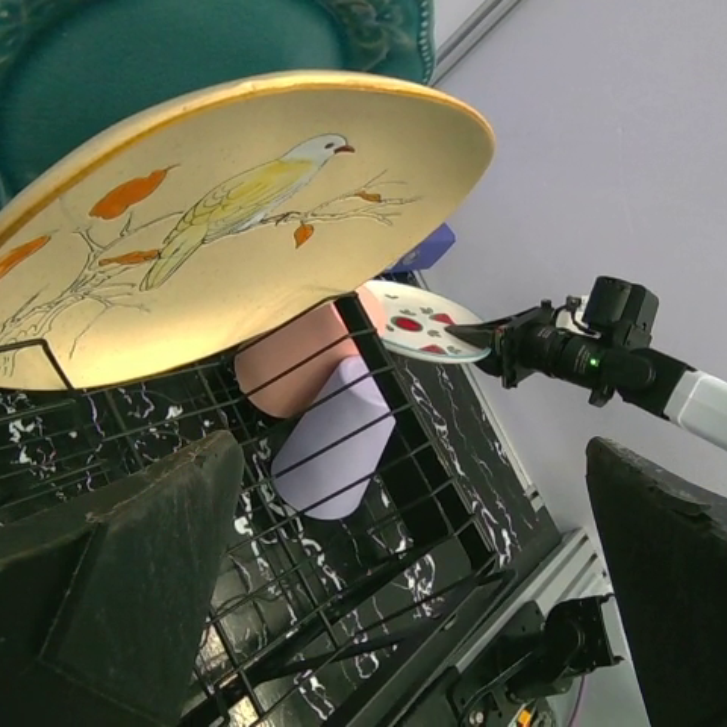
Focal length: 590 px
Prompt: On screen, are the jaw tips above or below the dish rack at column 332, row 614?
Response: above

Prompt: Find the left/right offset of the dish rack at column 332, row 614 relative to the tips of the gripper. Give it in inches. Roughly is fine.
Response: 3 inches left

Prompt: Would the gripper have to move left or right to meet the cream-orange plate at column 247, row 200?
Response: left

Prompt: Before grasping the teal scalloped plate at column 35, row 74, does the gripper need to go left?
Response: yes

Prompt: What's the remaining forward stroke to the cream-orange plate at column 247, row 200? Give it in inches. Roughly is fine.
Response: 4 inches

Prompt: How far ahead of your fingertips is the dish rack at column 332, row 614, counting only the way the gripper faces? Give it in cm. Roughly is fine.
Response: 9 centimeters

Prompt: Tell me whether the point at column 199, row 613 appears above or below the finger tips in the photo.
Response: below

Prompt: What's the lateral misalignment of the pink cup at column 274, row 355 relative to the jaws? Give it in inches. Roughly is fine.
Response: 5 inches left

